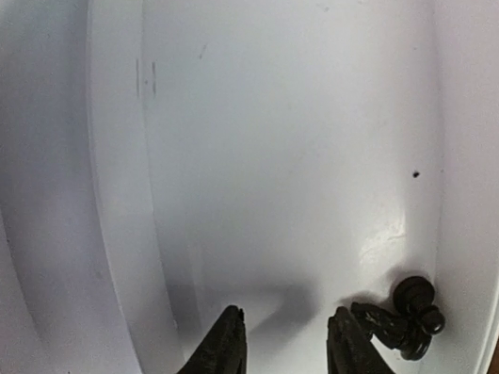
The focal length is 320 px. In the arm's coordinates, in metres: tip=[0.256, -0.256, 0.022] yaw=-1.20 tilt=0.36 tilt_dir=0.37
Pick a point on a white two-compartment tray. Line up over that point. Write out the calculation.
White two-compartment tray: at (276, 126)
Going straight down, the gripper lands at: (286, 304)
Error right in the picture ≈ -0.004 m
Error up in the picture ≈ 0.063 m
Picture right, in the arm's axes = (cos(yaw), sin(yaw)) = (cos(-1.20), sin(-1.20)) = (0.362, -0.932)
Picture up, in the arm's axes = (-sin(yaw), cos(yaw)) = (0.932, 0.362)
Move = error right × picture right + error up × picture up = -0.004 × (0.362, -0.932) + 0.063 × (0.932, 0.362) = (0.057, 0.027) m
Target = tip + move = (0.256, -0.256) + (0.057, 0.027) = (0.313, -0.229) m
Distance to move = √(0.057² + 0.027²) = 0.063 m
Lined up before moving (within 0.02 m)? 0.063 ≥ 0.02, so no
